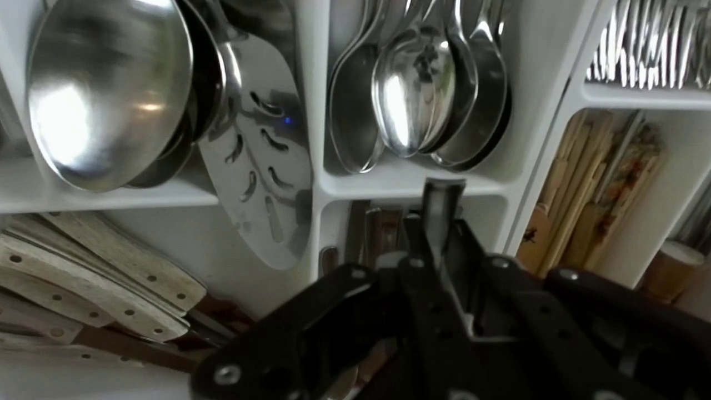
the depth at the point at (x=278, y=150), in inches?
The camera is 7.6 inches from the point at (x=278, y=150).

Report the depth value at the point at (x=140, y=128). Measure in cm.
Roughly 16.4 centimeters from the viewpoint.

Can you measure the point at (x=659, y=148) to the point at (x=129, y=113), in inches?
Somewhere around 12.3 inches.

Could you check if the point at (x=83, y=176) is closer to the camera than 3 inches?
nope

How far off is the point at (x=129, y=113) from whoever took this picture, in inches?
The point at (x=129, y=113) sits about 6.3 inches away.

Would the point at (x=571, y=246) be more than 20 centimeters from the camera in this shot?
yep

